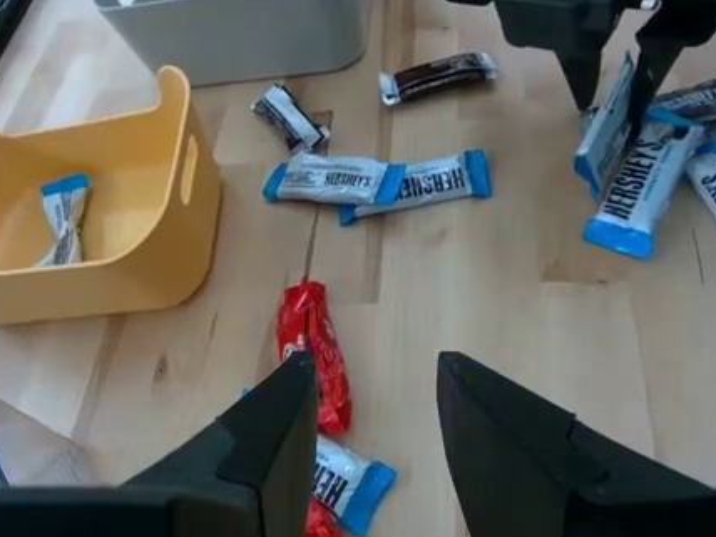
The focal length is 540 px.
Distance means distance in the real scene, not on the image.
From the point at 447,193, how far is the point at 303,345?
12.5 centimetres

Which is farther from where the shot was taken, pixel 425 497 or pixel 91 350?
pixel 91 350

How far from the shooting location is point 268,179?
363 millimetres

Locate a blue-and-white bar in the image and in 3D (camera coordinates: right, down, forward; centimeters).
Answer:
(350, 475), at (-0.4, 9.7, 25.2)

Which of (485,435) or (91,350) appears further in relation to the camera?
(91,350)

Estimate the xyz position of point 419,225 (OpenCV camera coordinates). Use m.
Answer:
(0.036, -0.026, 0.328)

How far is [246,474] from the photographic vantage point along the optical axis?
0.194 feet

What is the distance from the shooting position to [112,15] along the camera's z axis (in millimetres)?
377

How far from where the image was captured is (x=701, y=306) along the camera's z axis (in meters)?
0.273

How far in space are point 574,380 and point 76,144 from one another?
353mm

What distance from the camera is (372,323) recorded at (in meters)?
0.302

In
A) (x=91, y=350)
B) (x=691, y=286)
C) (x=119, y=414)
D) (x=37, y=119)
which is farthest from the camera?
(x=37, y=119)

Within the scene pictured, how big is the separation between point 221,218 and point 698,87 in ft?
0.990

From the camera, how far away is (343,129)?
0.379m

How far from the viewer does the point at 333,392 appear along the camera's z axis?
273 mm

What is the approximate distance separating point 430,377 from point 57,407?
8.75 inches

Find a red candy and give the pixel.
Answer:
[315,345]

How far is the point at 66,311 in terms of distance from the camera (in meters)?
0.323

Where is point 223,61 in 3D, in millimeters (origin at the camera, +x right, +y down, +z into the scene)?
(-102, -156, 406)
